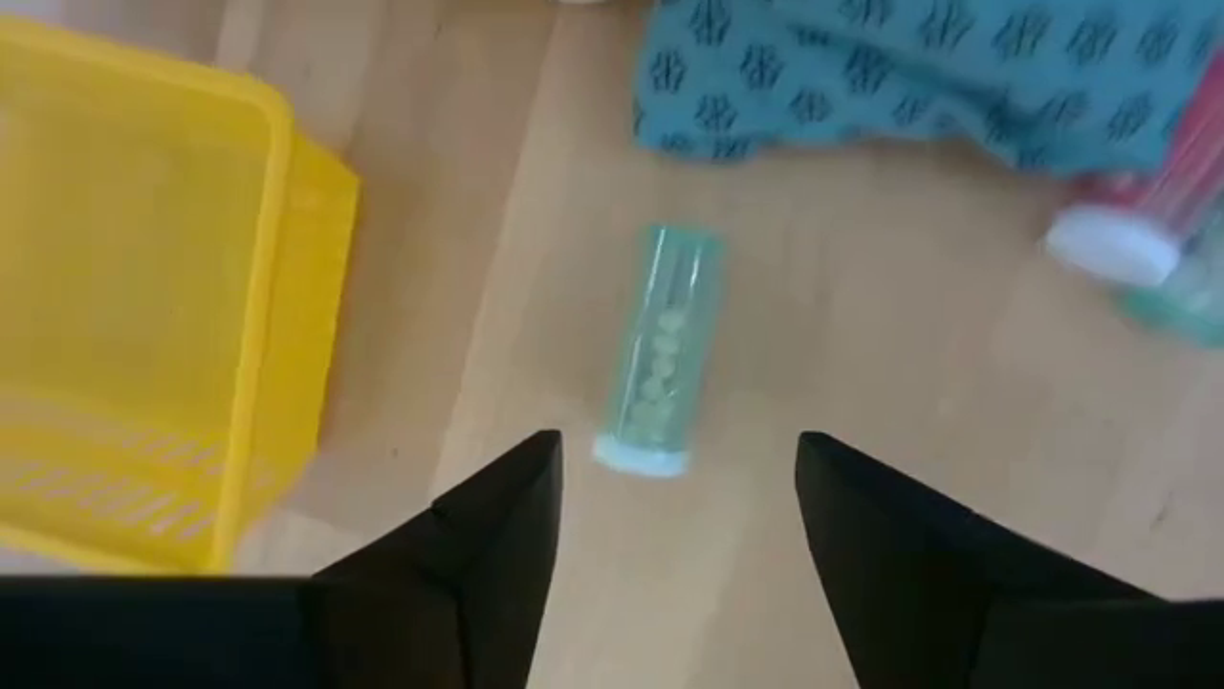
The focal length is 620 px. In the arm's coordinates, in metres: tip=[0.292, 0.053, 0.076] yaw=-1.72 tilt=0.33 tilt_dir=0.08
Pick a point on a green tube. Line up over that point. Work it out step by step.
Green tube: pixel (658, 345)
Where the gripper would land: (672, 414)
Offset right in the image: about -0.004 m
Offset up in the image: about 0.019 m
Image right, in the arm's axes = (cos(yaw), sin(yaw)) = (cos(-1.72), sin(-1.72)) = (-0.149, -0.989)
Image up, in the arm's axes = (-sin(yaw), cos(yaw)) = (0.989, -0.149)
Move = offset right * image right + offset up * image up = -0.004 * (-0.149, -0.989) + 0.019 * (0.989, -0.149) = (0.019, 0.001) m
Goal = tip + move = (0.292, 0.053) + (0.019, 0.001) = (0.311, 0.054) m
Length of the move = sqrt(0.019^2 + 0.001^2) = 0.019 m
Lined up before moving (within 0.02 m)? 0.019 < 0.02, so yes
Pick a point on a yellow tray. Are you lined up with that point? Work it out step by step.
Yellow tray: pixel (134, 305)
Where the gripper would land: (672, 414)
Offset right in the image: about -0.159 m
Offset up in the image: about 0.031 m
Image right, in the arm's axes = (cos(yaw), sin(yaw)) = (cos(-1.72), sin(-1.72)) = (-0.149, -0.989)
Image up, in the arm's axes = (-sin(yaw), cos(yaw)) = (0.989, -0.149)
Move = offset right * image right + offset up * image up = -0.159 * (-0.149, -0.989) + 0.031 * (0.989, -0.149) = (0.054, 0.153) m
Goal = tip + move = (0.292, 0.053) + (0.054, 0.153) = (0.346, 0.206) m
Length of the move = sqrt(0.054^2 + 0.153^2) = 0.162 m
Lined up (within 0.02 m)? 0.162 >= 0.02, so no
